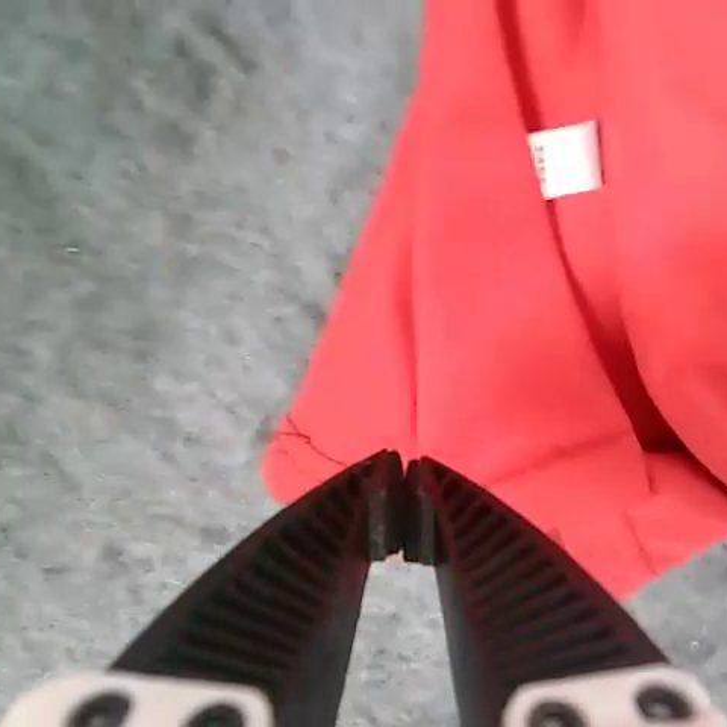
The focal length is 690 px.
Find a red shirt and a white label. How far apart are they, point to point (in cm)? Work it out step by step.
Red shirt: at (609, 303), depth ~ 18.3 cm
White label: at (567, 158), depth ~ 17.0 cm
Difference across the image ~ 3.8 cm
Depth difference = 18.3 - 17.0 = 1.3 cm
Total distance = sqrt(difference across the image**2 + depth difference**2) = sqrt(3.8**2 + 1.3**2) = 4.0 cm
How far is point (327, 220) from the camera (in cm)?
17.0
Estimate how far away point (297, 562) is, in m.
0.100
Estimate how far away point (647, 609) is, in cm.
21.5
